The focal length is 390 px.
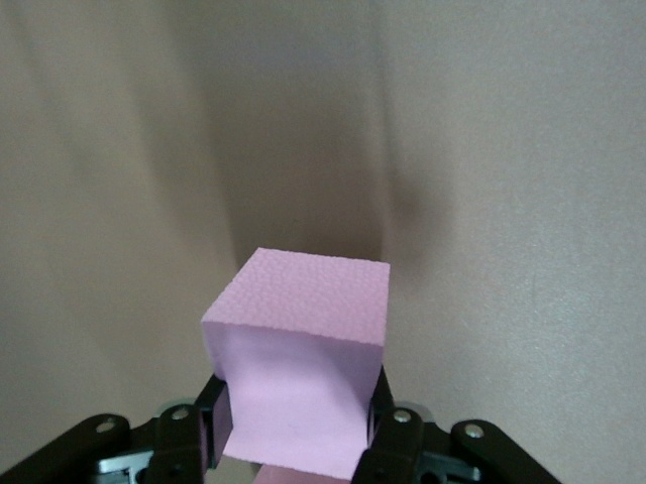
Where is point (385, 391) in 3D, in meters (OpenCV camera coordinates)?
(0.020, 0.050, 0.133)

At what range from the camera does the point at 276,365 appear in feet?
0.420

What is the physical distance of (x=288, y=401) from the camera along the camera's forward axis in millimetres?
133

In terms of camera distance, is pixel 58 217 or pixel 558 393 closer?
pixel 558 393

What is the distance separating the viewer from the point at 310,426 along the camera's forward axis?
0.447 feet

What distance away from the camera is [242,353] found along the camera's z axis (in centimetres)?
12.9

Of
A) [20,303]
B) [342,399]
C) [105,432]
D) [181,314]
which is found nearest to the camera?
[105,432]

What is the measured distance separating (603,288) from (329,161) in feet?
0.422

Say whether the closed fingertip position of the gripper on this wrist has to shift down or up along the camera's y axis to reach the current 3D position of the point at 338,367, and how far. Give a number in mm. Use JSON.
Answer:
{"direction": "up", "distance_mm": 24}

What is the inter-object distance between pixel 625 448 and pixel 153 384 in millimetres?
260

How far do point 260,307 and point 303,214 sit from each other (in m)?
0.068

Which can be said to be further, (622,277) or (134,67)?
(134,67)

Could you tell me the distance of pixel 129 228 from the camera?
0.222 meters

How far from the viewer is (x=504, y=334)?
0.589ft

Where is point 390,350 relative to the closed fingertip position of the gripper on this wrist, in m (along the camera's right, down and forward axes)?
(0.043, -0.009, 0.034)

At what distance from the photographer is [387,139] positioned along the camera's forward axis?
0.556ft

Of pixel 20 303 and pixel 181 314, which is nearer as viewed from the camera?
pixel 181 314

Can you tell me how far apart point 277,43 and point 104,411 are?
10.56 inches

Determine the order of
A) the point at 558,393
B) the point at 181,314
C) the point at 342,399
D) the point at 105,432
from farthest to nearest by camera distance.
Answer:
the point at 181,314
the point at 558,393
the point at 342,399
the point at 105,432

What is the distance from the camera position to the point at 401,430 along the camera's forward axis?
109 mm

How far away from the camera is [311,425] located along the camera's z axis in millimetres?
136

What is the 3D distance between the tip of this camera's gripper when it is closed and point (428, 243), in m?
0.086

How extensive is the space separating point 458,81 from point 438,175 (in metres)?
0.038

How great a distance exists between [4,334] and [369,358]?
298 mm

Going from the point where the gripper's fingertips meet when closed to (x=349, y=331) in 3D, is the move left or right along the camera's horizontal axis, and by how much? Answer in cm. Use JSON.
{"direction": "right", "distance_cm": 1.8}

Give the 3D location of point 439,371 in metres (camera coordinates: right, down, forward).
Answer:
(0.056, 0.062, 0.194)

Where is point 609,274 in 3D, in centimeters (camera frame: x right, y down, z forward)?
(11.7, 1.2, 16.0)
